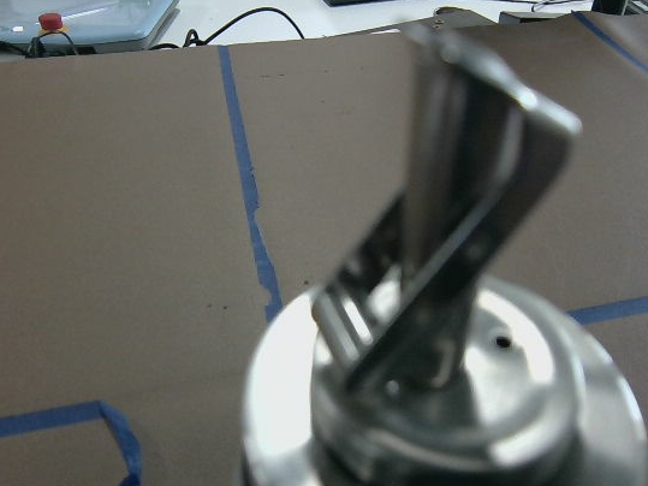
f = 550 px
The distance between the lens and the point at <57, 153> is 0.413 m.
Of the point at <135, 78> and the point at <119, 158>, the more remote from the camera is the point at <135, 78>.
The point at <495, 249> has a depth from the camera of 0.146 m.
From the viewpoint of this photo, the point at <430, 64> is 0.139 m away.
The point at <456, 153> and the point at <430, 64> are 0.023 m apart.
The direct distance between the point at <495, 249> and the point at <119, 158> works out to 0.334 m.
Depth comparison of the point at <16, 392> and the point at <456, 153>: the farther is the point at <16, 392>.
